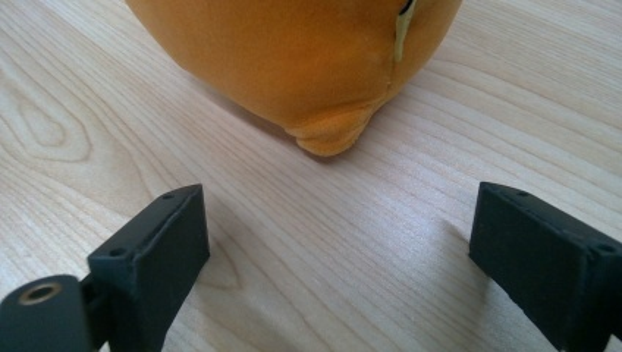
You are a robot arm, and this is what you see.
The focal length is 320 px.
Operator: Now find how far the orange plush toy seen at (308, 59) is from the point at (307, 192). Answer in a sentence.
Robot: Measured in 3D, the distance from the point at (307, 192) to the orange plush toy seen at (308, 59) is 49 mm.
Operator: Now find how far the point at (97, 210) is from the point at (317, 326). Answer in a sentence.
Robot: Measured in 3D, the distance from the point at (317, 326) to the point at (97, 210) is 84 mm.
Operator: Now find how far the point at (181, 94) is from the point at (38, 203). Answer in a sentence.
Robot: Measured in 3D, the distance from the point at (38, 203) to the point at (181, 94) is 64 mm.
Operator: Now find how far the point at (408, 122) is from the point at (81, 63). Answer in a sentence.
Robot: Measured in 3D, the distance from the point at (81, 63) to the point at (408, 122) is 147 mm.
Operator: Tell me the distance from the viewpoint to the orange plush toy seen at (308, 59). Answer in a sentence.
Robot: In this image, the depth of the orange plush toy seen at (308, 59) is roughly 78 mm.
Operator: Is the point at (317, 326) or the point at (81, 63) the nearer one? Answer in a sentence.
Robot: Between the point at (317, 326) and the point at (81, 63), the lens is nearest to the point at (317, 326).
